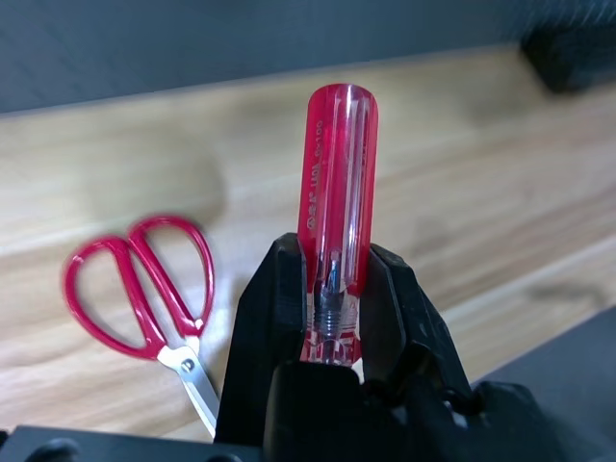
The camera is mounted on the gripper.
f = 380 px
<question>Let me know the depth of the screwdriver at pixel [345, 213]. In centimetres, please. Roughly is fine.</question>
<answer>12</answer>
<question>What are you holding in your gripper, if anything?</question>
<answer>I'm holding a screwdriver by its red and clear handle.</answer>
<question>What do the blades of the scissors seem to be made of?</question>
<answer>Shiny metal</answer>
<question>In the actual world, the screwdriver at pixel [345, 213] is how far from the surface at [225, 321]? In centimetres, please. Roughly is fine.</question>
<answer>17</answer>
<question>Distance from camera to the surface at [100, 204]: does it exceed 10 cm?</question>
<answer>Yes</answer>
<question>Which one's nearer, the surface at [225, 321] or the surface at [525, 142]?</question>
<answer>surface at [225, 321]</answer>
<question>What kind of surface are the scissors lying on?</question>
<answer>They are lying on a light surface with a wood-grain look.</answer>
